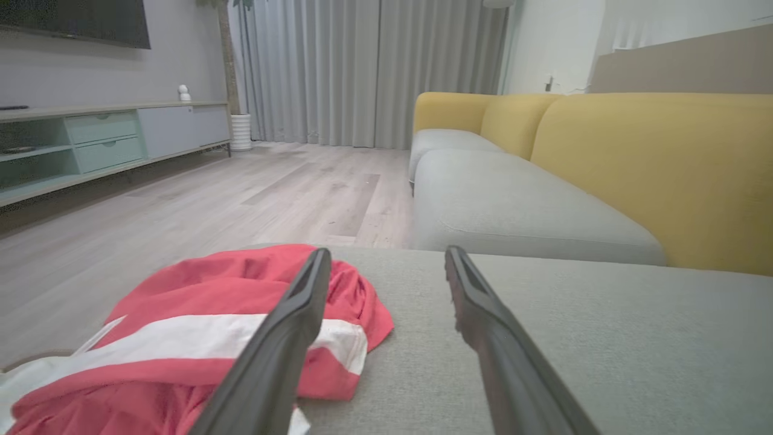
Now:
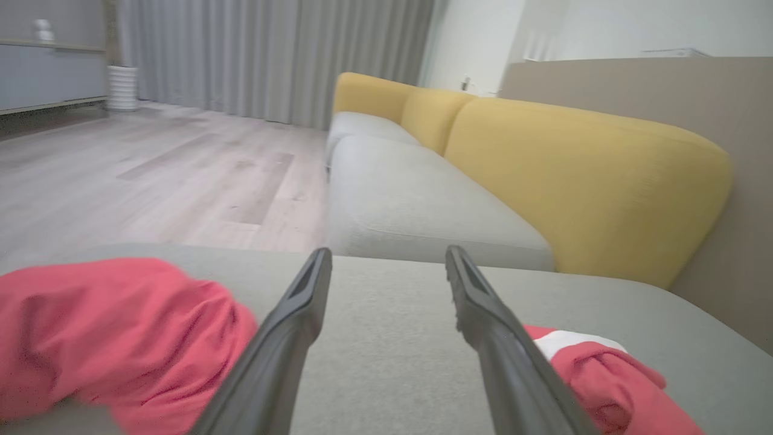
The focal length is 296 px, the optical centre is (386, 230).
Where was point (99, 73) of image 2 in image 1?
[224, 121]
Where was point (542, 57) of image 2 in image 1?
[635, 44]
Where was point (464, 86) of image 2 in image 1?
[547, 86]
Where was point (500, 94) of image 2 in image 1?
[589, 89]
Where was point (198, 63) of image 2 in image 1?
[297, 104]
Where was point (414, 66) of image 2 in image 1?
[492, 76]
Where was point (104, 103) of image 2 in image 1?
[228, 145]
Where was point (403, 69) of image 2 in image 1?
[480, 80]
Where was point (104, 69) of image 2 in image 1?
[227, 118]
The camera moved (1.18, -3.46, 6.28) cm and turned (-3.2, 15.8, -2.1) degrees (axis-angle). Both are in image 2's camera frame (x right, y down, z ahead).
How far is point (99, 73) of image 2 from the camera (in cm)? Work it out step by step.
Same point in image 1: (224, 121)
Lens distortion: too large to triangulate
Estimated depth: about 205.4 cm
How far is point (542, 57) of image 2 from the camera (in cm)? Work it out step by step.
Same point in image 1: (635, 44)
Lens distortion: too large to triangulate
Estimated depth: about 168.3 cm
